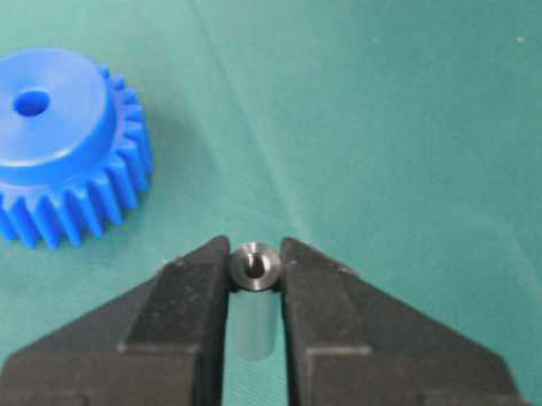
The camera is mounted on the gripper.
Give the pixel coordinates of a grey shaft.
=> (256, 268)
